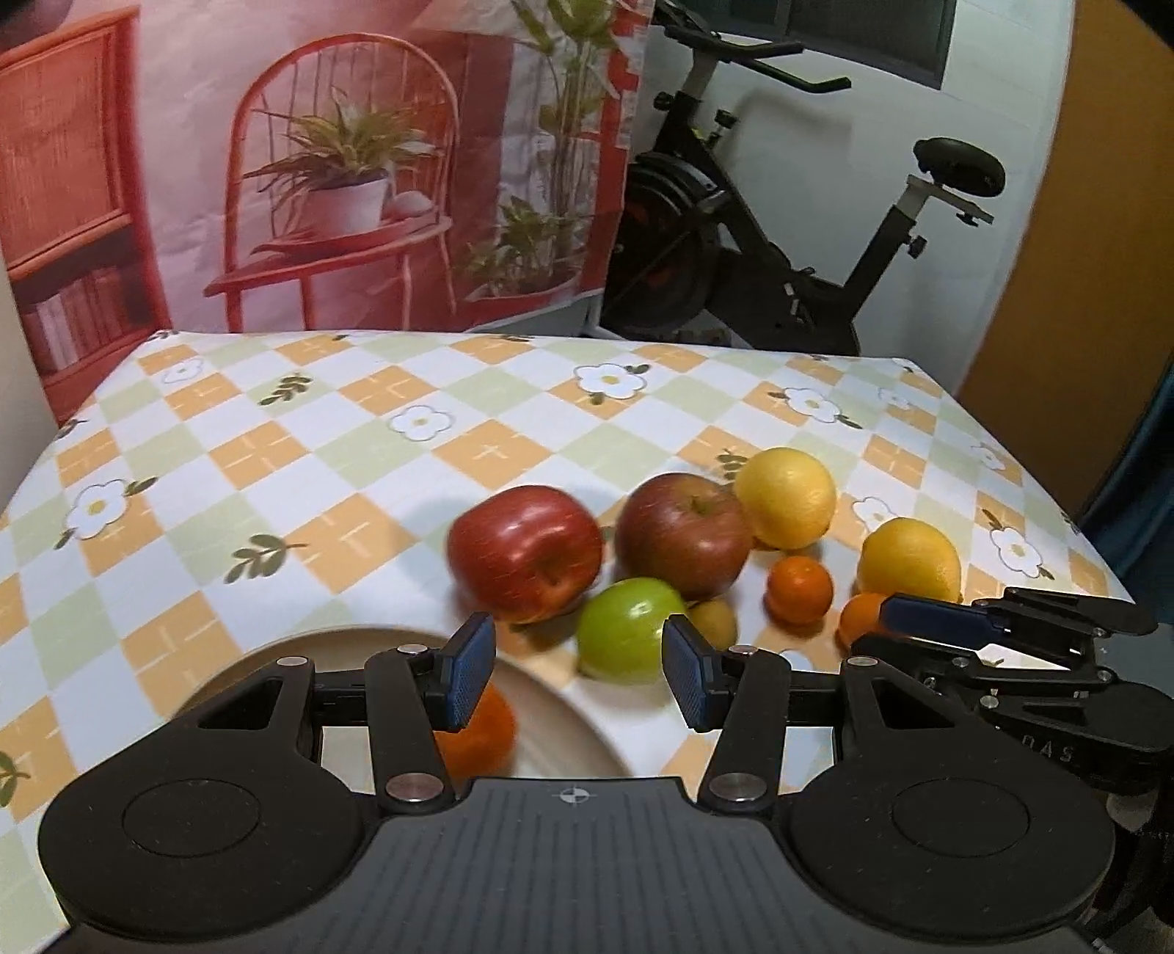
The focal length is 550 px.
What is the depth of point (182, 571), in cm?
24.0
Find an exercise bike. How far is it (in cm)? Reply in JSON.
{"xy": [670, 273], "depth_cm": 131.3}
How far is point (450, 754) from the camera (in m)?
0.169
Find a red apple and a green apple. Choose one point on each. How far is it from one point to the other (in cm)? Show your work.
Red apple: pixel (527, 551), depth ≈ 22.2 cm
Green apple: pixel (621, 621), depth ≈ 21.4 cm
Gap across the image ≈ 4.6 cm
Depth gap = 22.2 - 21.4 = 0.8 cm
Total distance = √(gap across the image² + depth gap²) = √(4.6² + 0.8²) = 4.7 cm
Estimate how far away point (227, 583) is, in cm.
24.2
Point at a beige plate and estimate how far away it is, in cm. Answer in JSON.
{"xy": [560, 743], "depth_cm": 19.6}
